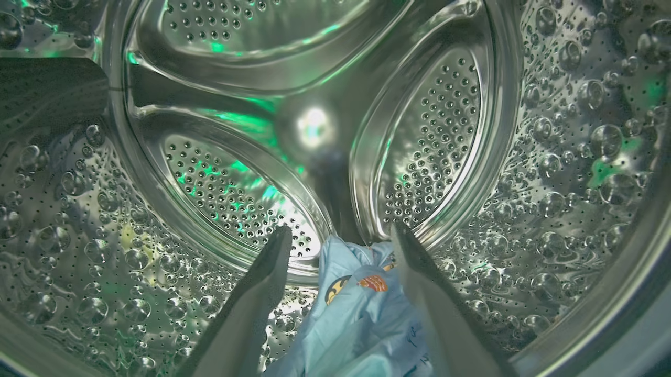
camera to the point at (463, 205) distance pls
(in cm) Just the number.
34.7

